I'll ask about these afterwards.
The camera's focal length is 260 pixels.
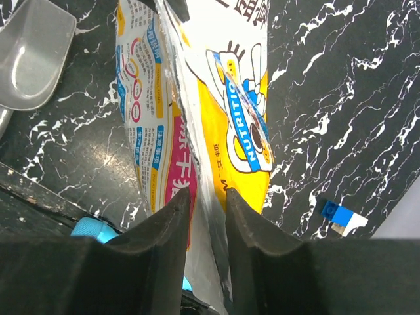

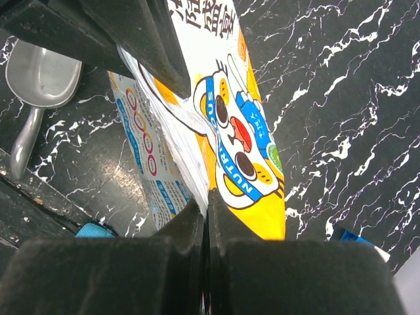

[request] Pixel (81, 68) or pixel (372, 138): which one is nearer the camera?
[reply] Pixel (81, 68) is nearer.
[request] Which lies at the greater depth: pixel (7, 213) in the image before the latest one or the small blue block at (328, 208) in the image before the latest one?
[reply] The small blue block at (328, 208) in the image before the latest one lies farther out.
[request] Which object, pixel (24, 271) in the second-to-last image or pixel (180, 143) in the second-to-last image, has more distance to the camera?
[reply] Pixel (180, 143) in the second-to-last image is the farther one.
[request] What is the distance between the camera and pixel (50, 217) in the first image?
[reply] About 38.7 centimeters.
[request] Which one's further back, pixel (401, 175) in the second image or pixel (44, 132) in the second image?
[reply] Pixel (401, 175) in the second image lies farther out.
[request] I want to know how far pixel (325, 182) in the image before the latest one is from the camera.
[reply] I'd estimate 48.4 centimeters.
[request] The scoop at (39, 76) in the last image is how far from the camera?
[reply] The depth is 33.9 centimeters.
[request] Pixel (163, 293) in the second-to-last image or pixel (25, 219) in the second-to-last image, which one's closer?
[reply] pixel (163, 293) in the second-to-last image
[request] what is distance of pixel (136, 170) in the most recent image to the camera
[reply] 38.4 centimeters from the camera.
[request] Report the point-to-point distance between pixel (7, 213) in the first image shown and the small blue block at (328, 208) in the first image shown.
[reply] It comes to 53.2 centimeters.
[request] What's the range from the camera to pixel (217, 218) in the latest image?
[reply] 9.6 centimeters from the camera.
